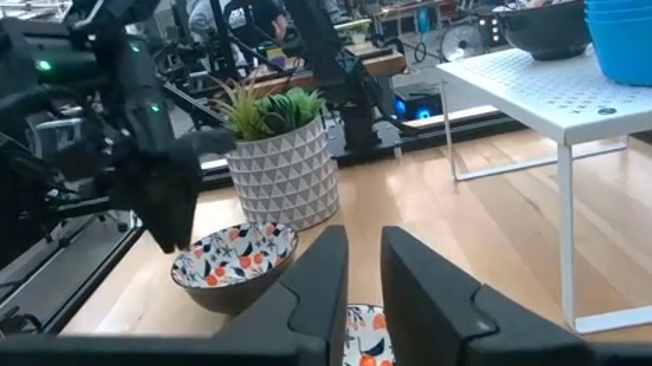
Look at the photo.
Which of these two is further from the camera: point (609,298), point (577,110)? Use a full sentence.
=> Comparing point (577,110) and point (609,298), the more distant object is point (609,298).
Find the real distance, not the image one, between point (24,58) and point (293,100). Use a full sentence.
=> Taking depth into account, point (24,58) and point (293,100) are 29.0 centimetres apart.
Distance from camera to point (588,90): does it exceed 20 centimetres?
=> yes
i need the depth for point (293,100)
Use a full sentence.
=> The range from the camera to point (293,100) is 55.5 centimetres.
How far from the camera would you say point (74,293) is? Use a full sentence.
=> Along the camera's viewing axis, point (74,293) is 54.6 centimetres out.
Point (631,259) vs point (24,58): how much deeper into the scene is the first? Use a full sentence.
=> Along the optical axis, point (631,259) lies beyond point (24,58) by 5.3 centimetres.
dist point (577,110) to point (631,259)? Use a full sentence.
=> Going straight from point (577,110) to point (631,259) covers 17.6 centimetres.
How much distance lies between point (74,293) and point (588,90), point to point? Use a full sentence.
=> Point (74,293) and point (588,90) sit about 58.6 centimetres from each other.
